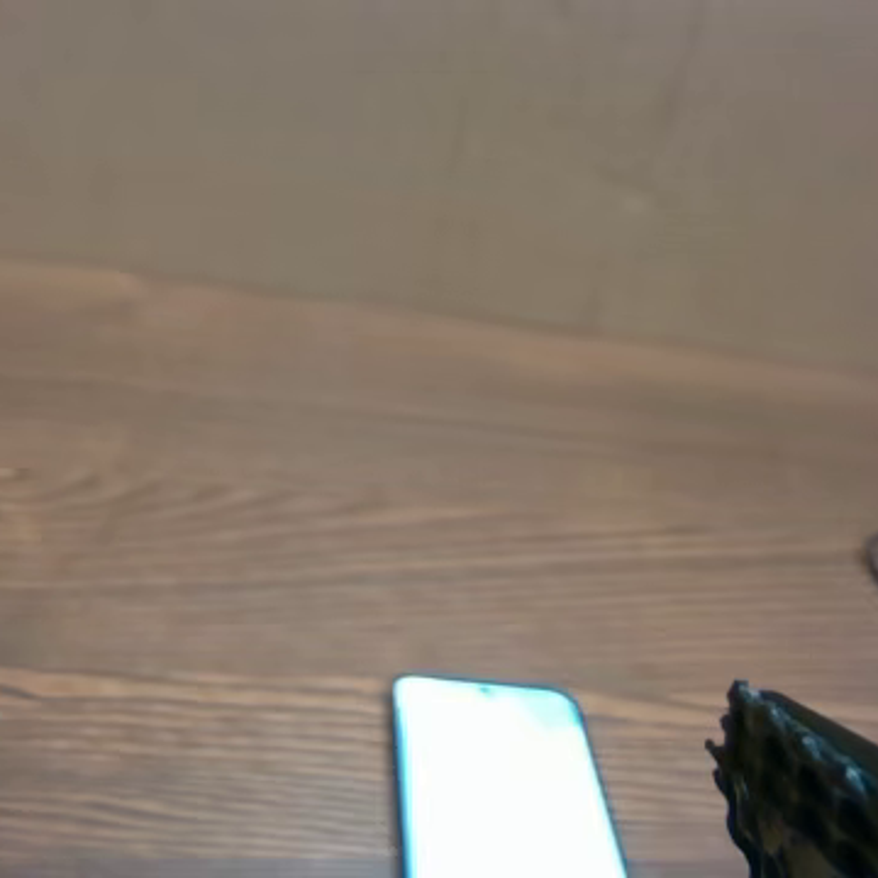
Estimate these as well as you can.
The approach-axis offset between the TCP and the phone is 12 centimetres.
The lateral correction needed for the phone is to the right.
